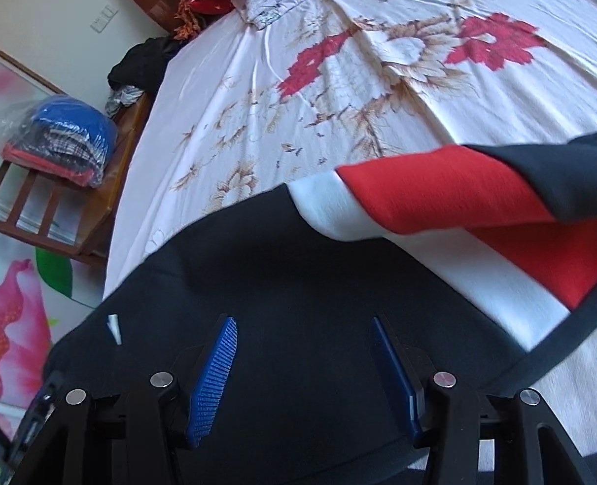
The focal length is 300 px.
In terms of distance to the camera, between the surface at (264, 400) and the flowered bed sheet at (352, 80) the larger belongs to the flowered bed sheet at (352, 80).
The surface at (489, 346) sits 12.5 cm from the camera.
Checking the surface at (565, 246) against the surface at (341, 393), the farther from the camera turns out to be the surface at (341, 393).
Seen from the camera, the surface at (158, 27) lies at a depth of 115.8 cm.
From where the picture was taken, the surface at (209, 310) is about 23.9 cm away.
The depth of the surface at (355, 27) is 31.4 cm.
